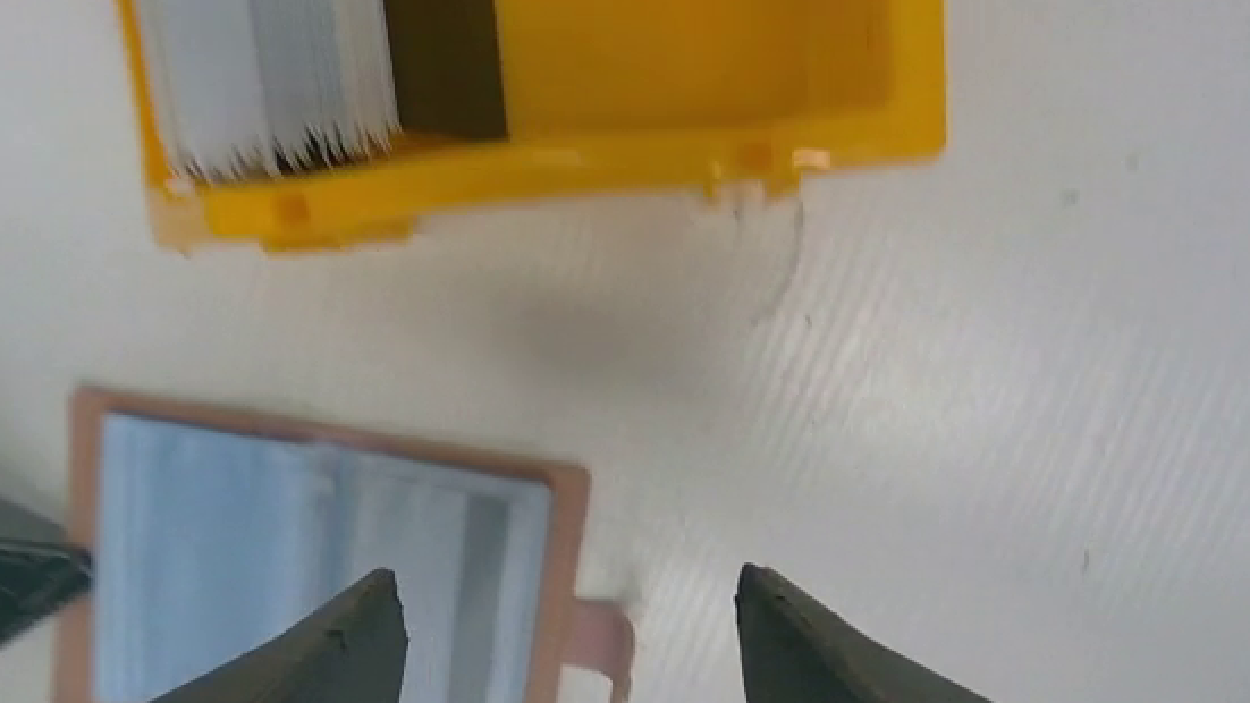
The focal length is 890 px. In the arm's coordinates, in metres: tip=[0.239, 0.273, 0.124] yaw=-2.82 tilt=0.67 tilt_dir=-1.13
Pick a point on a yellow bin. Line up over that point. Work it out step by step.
Yellow bin: pixel (674, 55)
Going straight down, the gripper lands at: (610, 460)
Error right in the picture ≈ 0.015 m
Error up in the picture ≈ 0.107 m
Picture right, in the arm's axes = (cos(yaw), sin(yaw)) = (cos(-2.82), sin(-2.82)) = (-0.949, -0.316)
Picture up, in the arm's axes = (-sin(yaw), cos(yaw)) = (0.316, -0.949)
Move = error right · picture right + error up · picture up = 0.015 · (-0.949, -0.316) + 0.107 · (0.316, -0.949) = (0.020, -0.106) m
New position = tip + move = (0.239, 0.273) + (0.020, -0.106) = (0.259, 0.167) m
Length of the move = √(0.020² + (-0.106)²) = 0.108 m
Lined up already (within 0.02 m)? 0.108 ≥ 0.02, so no
